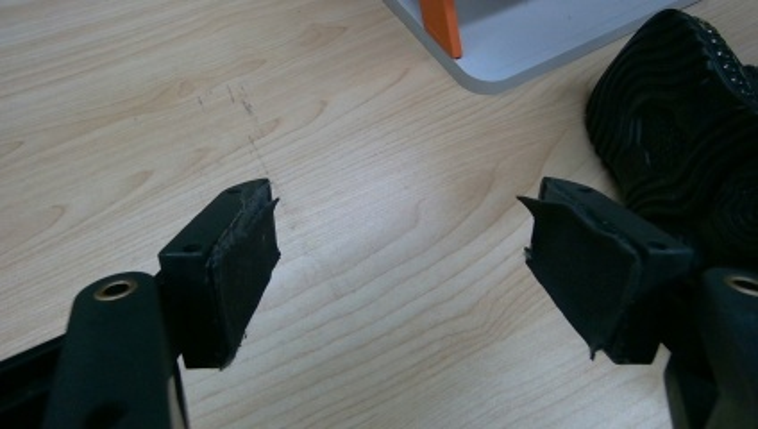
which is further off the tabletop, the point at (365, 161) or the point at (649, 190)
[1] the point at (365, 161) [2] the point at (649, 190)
2
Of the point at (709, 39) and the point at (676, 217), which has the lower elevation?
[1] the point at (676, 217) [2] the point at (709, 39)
1
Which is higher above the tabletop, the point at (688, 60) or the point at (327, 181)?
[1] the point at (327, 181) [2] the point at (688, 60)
2
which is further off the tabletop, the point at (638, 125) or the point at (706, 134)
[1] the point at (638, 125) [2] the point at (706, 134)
2
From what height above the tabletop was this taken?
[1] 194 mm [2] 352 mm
1
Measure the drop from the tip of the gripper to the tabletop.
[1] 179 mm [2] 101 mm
2
